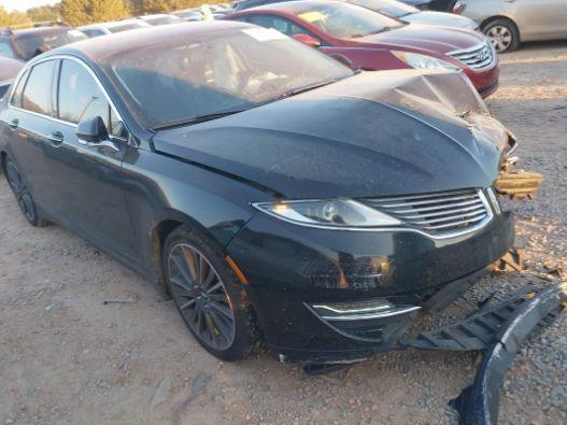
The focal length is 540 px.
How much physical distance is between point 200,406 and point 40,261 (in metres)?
2.47

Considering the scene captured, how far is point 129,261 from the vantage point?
3.37m

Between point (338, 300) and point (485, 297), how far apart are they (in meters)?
1.12

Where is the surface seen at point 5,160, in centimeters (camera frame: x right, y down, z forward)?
(-268, -50, 513)

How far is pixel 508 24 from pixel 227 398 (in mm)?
9341

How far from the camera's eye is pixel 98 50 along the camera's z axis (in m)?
3.55

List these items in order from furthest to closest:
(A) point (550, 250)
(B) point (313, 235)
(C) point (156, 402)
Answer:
(A) point (550, 250) > (C) point (156, 402) > (B) point (313, 235)

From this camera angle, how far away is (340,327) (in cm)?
235

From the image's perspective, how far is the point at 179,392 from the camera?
2749mm

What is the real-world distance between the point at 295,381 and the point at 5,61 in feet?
23.6

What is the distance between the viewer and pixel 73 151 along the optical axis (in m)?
3.52

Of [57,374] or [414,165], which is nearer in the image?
[414,165]

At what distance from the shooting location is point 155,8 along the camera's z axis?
33.5 m

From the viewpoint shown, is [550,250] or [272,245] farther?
[550,250]

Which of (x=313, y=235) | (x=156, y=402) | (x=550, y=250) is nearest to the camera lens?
(x=313, y=235)

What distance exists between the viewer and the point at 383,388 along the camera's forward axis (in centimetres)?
257

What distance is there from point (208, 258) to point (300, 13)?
17.2 ft

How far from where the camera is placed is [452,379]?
8.31 feet

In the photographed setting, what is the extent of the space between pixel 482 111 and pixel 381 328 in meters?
1.70

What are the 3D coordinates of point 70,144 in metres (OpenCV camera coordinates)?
(-1.42, -0.45, 3.56)

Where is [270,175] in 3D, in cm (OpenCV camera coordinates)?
(-6, -16, 239)

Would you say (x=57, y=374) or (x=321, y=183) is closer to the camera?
(x=321, y=183)

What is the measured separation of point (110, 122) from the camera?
3149 mm
